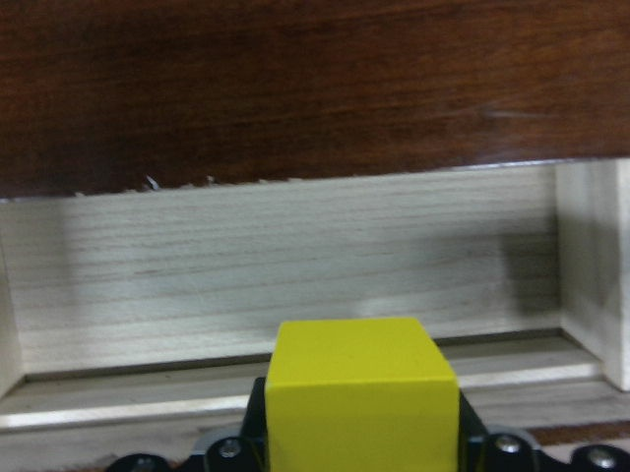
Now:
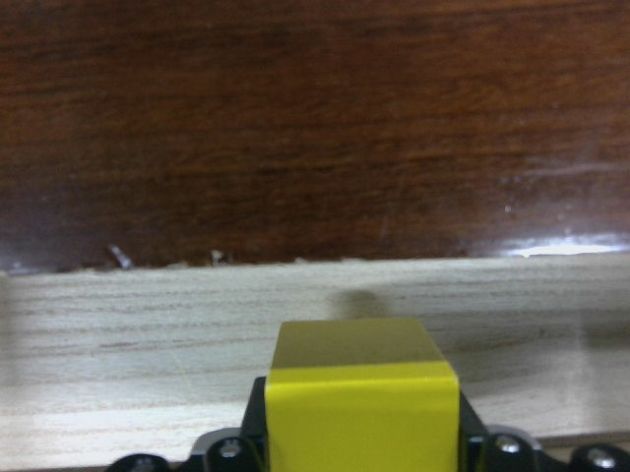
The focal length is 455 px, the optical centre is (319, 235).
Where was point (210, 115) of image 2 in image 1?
[201, 91]
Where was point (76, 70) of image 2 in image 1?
[118, 66]
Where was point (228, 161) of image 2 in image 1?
[214, 119]
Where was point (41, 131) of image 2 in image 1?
[99, 105]
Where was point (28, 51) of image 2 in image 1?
[88, 56]
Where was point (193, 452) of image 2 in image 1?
on the gripper
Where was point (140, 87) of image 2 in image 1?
[157, 75]
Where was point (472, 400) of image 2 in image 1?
[419, 307]
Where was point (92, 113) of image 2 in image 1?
[129, 93]
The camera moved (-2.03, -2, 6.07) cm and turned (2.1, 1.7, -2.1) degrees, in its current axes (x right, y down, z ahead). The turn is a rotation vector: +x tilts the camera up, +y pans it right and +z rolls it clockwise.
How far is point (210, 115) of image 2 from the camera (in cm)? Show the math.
Match in image 1: (201, 91)
Lens distortion: small
Corrected for the turn = (201, 91) rotated by (-2.1, -1.7, 2.1) degrees = (193, 104)
Parallax in x = 193 - 210 = -17 px
Pixels from centre = 193 - 319 = -126 px
Depth = (focal length * move right - pixels from centre * move ahead) / parallax = (455 * (-2.03) - (-126) * 6.07) / (-17) = (-923.65 - (-764.82)) / (-17) = -158.83 / (-17) = 9.3 cm
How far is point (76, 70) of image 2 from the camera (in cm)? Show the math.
Match in image 1: (118, 66)
Lens distortion: small
Corrected for the turn = (118, 66) rotated by (-2.1, -1.7, 2.1) degrees = (111, 75)
Parallax in x = 111 - 76 = 35 px
Pixels from centre = 111 - 319 = -208 px
Depth = (focal length * move right - pixels from centre * move ahead) / parallax = (455 * (-2.03) - (-208) * 6.07) / 35 = (-923.65 - (-1262.56)) / 35 = 338.91 / 35 = 9.7 cm
